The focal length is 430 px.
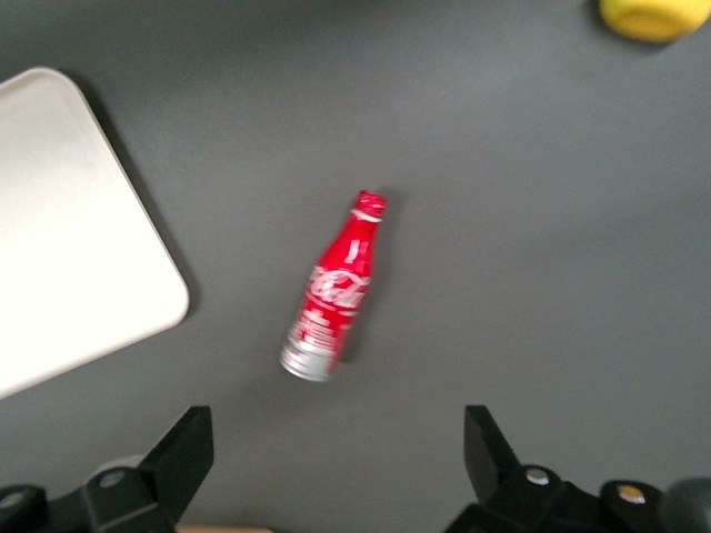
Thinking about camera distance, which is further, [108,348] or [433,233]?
[108,348]

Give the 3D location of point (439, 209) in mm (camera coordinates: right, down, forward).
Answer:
(76, -56, 412)

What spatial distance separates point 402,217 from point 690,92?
0.282 metres

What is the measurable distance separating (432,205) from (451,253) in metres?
0.051

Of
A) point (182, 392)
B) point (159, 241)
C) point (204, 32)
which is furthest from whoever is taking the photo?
point (182, 392)

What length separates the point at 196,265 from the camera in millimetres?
431

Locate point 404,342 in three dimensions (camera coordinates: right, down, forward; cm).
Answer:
(4.6, 7.8, 44.4)

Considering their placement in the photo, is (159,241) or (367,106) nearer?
(367,106)

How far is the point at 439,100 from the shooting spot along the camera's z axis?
0.390 meters

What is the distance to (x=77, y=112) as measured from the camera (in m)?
0.401

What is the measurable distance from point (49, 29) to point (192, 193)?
7.47 inches

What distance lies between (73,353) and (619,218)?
0.577m

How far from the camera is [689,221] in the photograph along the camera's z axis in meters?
0.408

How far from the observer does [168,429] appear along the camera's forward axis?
0.474 m

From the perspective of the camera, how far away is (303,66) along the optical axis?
0.387 metres

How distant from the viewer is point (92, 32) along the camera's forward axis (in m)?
0.385

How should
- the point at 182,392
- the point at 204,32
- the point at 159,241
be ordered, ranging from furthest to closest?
the point at 182,392 > the point at 159,241 > the point at 204,32

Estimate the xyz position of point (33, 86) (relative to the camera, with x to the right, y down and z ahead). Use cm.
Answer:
(-30.6, -17.0, 39.7)

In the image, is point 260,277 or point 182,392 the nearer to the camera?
point 260,277

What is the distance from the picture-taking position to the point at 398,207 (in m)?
0.413

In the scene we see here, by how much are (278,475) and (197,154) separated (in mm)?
358

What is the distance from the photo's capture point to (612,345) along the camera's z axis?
1.438ft

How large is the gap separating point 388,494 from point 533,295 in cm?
27.7
